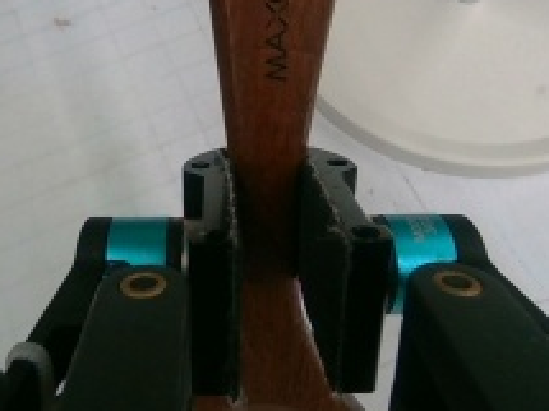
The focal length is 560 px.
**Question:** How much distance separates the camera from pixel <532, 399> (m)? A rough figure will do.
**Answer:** 0.05m

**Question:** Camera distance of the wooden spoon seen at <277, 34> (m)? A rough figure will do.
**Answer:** 0.08m

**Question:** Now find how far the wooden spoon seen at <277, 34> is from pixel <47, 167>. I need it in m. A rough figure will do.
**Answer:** 0.22m

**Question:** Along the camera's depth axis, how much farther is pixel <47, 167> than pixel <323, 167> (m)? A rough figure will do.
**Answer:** 0.17m

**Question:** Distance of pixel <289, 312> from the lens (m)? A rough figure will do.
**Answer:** 0.12m

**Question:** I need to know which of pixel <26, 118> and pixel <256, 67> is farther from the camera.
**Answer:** pixel <26, 118>

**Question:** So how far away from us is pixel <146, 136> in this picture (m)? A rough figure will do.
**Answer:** 0.28m

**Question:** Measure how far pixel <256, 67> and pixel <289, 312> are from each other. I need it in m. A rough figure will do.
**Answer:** 0.05m

